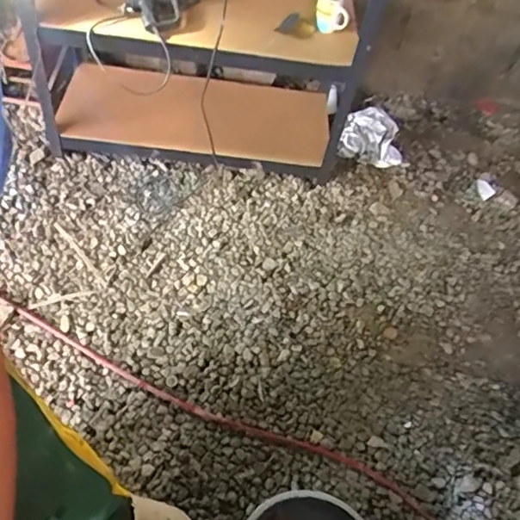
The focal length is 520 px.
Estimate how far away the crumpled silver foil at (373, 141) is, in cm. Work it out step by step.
Edge pixels: (337, 153), (401, 153)
True span ~ 21.7 cm
Span in the image = 401 - 337 = 64 px
Distance = focal length * true span / span in the image = 520 * 21.7 / 64 = 176.3 cm
